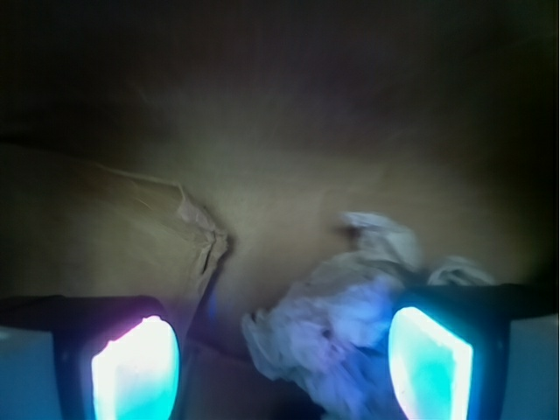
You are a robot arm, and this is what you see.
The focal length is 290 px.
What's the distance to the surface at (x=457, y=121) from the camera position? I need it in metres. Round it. The surface at (x=457, y=121) sits about 0.08 m away.
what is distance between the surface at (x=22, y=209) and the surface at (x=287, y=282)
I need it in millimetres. Best guess: 92 mm.
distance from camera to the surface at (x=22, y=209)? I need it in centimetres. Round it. Estimated at 9 cm.
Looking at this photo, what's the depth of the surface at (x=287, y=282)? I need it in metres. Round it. About 0.09 m.
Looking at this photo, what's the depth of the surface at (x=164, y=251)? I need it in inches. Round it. The depth is 4 in.
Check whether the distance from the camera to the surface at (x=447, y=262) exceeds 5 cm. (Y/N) Y
